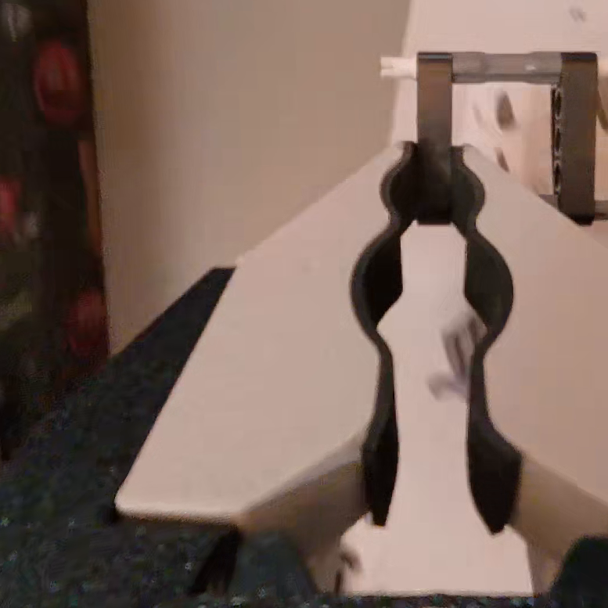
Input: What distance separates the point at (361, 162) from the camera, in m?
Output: Approximately 0.268 m.
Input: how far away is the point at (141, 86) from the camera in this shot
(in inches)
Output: It's 11.5 in away.
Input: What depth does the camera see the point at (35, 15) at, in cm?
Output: Estimated at 26.0 cm.
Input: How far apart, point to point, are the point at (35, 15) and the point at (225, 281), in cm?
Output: Roughly 21.5 cm.
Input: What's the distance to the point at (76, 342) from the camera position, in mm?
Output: Roughly 285 mm.
